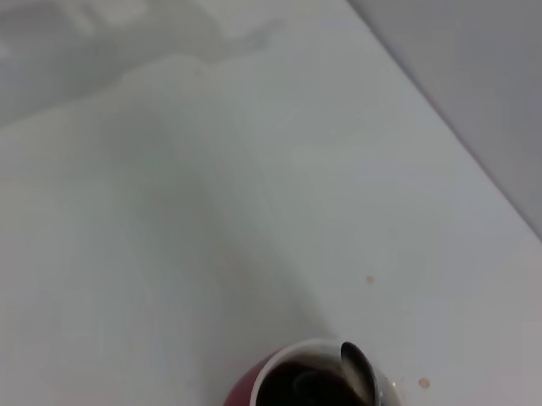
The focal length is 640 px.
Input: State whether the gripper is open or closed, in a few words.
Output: Can't tell; no gripper clearly visible.
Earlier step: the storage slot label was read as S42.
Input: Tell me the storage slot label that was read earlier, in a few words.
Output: S42
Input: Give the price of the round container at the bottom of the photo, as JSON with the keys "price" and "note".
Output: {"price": null, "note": "The photo can't show what the container cost."}
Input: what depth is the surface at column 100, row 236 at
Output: 0.421 meters
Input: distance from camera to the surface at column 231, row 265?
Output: 0.430 meters
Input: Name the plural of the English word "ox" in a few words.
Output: Oxen
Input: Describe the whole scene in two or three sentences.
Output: A plain, pale surface fills most of the view, with soft shadows on the left and a grey area beyond its edge at the upper right. At the bottom, a round container with a light rim, a dark interior and a reddish outer side is partly in view, with a shiny, rounded object at its rim. A couple of small brownish specks lie on the surface nearby.
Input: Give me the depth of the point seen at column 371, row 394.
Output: 0.328 meters
